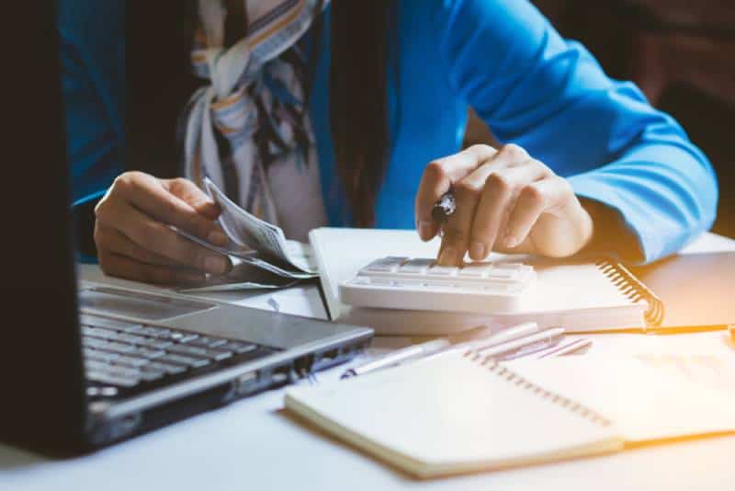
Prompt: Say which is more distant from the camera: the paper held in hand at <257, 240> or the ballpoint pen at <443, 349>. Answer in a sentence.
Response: In this photo, of the paper held in hand at <257, 240> and the ballpoint pen at <443, 349>, the more distant one is the paper held in hand.

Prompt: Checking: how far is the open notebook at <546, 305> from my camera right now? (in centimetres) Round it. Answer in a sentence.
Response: The open notebook at <546, 305> appears at a camera distance of 83 centimetres.

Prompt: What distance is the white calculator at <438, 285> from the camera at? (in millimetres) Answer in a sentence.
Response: Looking through the camera, the white calculator at <438, 285> is about 824 millimetres away.

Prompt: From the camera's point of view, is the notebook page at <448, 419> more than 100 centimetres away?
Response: no

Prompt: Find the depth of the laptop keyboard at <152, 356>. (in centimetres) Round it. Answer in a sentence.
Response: The laptop keyboard at <152, 356> has a depth from the camera of 69 centimetres.

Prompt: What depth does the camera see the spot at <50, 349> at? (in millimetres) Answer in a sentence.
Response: The camera sees the spot at <50, 349> at a depth of 609 millimetres.

